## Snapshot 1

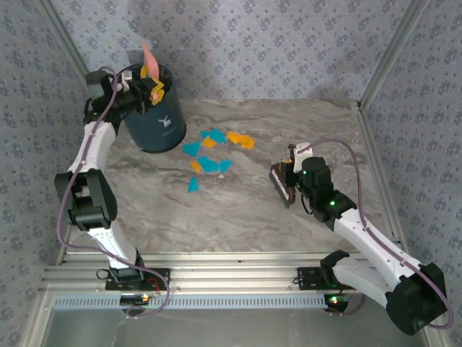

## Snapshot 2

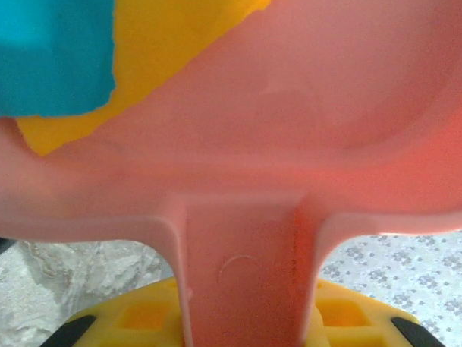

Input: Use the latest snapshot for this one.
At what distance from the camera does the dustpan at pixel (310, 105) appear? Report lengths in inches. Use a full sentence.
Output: The camera is separated from the dustpan at pixel (310, 105) by 3.1 in.
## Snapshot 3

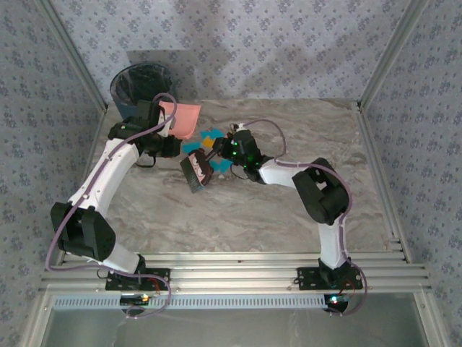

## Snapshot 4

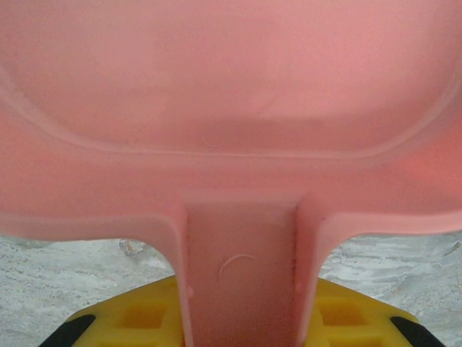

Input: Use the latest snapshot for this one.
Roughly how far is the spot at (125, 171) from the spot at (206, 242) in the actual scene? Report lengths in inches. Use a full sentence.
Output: In the real scene, the spot at (125, 171) and the spot at (206, 242) are separated by 1.1 in, point to point.
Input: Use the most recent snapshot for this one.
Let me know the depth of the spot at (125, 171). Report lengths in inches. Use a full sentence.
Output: The camera is separated from the spot at (125, 171) by 2.7 in.
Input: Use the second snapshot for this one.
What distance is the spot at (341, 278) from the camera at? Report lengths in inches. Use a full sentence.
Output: Measured from the camera, the spot at (341, 278) is 32.5 in away.
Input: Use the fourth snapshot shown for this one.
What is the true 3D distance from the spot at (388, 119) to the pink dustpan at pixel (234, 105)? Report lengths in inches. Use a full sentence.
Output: The 3D distance between the spot at (388, 119) and the pink dustpan at pixel (234, 105) comes to 1.6 in.
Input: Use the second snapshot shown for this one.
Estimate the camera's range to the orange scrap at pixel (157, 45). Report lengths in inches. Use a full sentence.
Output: The camera is separated from the orange scrap at pixel (157, 45) by 2.9 in.
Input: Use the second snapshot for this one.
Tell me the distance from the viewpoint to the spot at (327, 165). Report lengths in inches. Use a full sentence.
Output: The spot at (327, 165) appears at a camera distance of 2.9 in.
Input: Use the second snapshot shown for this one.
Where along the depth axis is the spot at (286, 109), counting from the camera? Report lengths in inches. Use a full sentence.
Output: The spot at (286, 109) sits 3.1 in from the camera.
